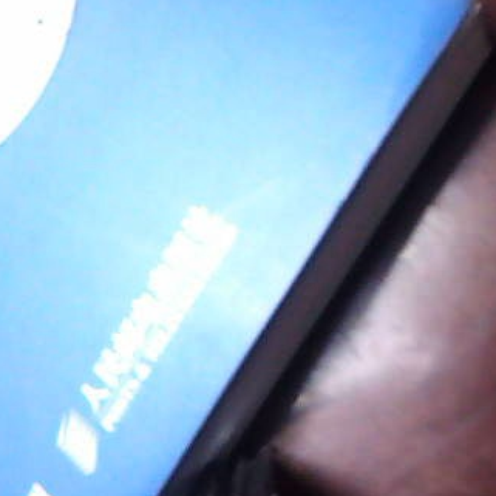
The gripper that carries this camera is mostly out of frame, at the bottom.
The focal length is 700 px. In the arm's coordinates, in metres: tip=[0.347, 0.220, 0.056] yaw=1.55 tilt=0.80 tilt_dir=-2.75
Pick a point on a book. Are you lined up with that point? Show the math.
Book: at (118, 99)
Going straight down, the gripper lands at: (224, 479)
Gap right in the picture ~ -0.009 m
Gap up in the picture ~ 0.050 m
Picture right, in the arm's axes = (cos(yaw), sin(yaw)) = (cos(1.55), sin(1.55)) = (0.021, 1.000)
Picture up, in the arm's axes = (-sin(yaw), cos(yaw)) = (-1.000, 0.021)
Move = gap right * picture right + gap up * picture up = -0.009 * (0.021, 1.000) + 0.050 * (-1.000, 0.021) = (-0.050, -0.008) m
Target = tip + move = (0.347, 0.220) + (-0.050, -0.008) = (0.297, 0.212) m
Distance to move = sqrt((-0.050)**2 + (-0.008)**2) = 0.051 m
Lined up (within 0.02 m)? 0.051 >= 0.02, so no
